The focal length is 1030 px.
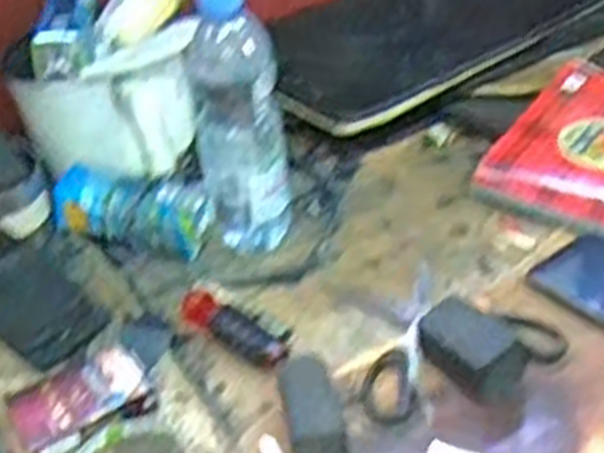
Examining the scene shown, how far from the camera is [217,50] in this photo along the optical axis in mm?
757

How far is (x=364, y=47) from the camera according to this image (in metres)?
0.98

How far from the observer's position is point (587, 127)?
0.87 meters

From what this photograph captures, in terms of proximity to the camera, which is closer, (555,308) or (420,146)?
(555,308)

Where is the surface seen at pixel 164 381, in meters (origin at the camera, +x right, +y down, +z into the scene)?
(-0.099, 0.111, 0.735)

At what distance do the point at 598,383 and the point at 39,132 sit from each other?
516mm

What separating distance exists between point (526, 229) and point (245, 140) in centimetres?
23.9

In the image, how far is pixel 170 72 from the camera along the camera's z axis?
89.2 cm

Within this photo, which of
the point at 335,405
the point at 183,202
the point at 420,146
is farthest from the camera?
the point at 420,146

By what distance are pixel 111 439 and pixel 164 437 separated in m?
0.04

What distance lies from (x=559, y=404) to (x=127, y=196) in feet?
1.23

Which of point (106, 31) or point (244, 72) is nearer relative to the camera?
point (244, 72)

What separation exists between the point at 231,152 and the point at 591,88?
33.4cm

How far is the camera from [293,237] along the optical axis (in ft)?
2.81

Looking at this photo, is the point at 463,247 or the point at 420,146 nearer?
the point at 463,247

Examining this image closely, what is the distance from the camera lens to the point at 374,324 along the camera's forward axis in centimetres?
77.8

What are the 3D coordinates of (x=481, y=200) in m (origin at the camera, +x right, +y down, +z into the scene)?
(0.150, -0.022, 0.871)

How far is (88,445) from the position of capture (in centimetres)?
68.7

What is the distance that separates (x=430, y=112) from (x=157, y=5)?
26.5 centimetres

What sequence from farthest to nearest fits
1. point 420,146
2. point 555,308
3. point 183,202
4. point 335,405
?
point 420,146 → point 183,202 → point 555,308 → point 335,405

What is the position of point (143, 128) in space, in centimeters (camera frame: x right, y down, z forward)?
(-13.3, -8.2, 86.0)

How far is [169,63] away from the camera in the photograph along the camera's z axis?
895 mm

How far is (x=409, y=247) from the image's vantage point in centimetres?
85.4
